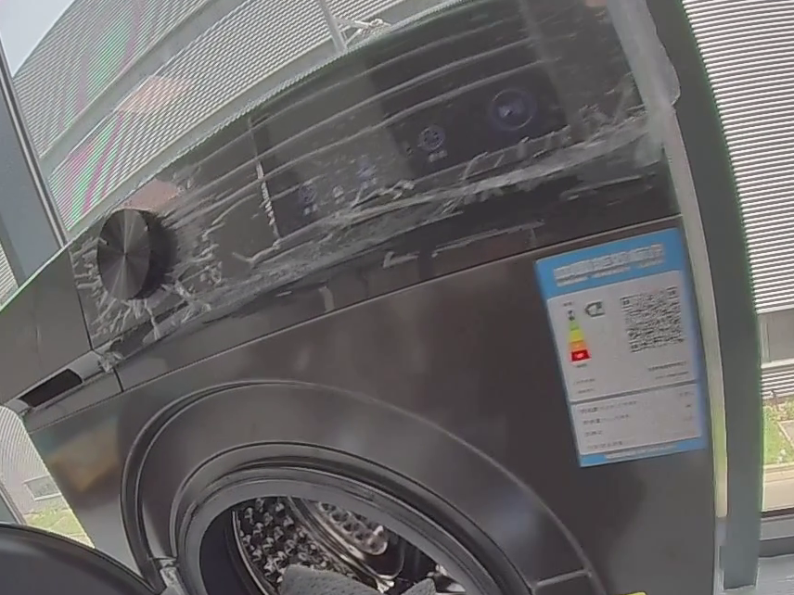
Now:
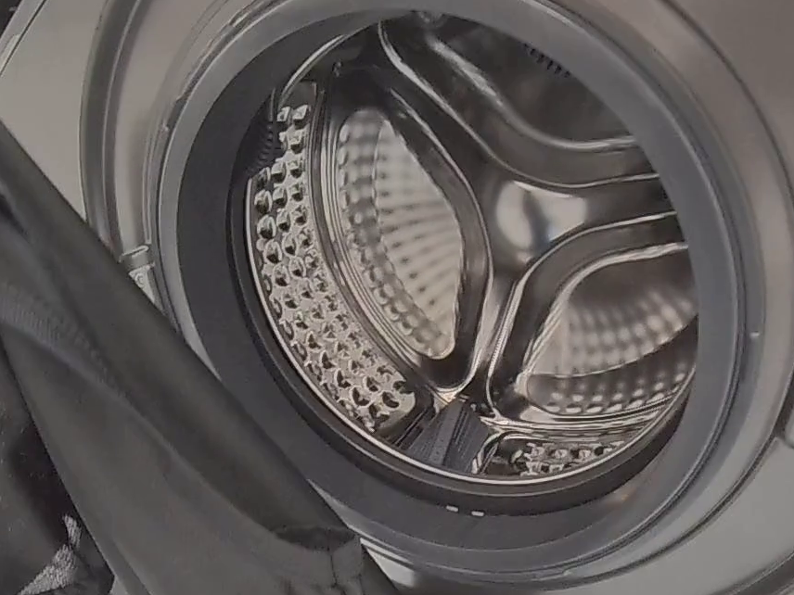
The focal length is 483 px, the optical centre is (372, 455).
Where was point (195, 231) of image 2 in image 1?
[207, 555]
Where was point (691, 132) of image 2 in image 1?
[466, 563]
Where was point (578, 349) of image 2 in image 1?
hidden
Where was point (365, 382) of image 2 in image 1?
hidden
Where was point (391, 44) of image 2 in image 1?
hidden
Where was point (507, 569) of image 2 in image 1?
out of view
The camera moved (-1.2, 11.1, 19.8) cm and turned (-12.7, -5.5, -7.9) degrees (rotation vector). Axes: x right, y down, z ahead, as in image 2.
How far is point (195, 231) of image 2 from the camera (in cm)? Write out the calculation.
In image 1: (207, 555)
Lens distortion: too large to triangulate
Depth by eye: about 26.6 cm
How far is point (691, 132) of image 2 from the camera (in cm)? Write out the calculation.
In image 1: (466, 563)
Lens distortion: too large to triangulate
Depth by eye: about 11.4 cm
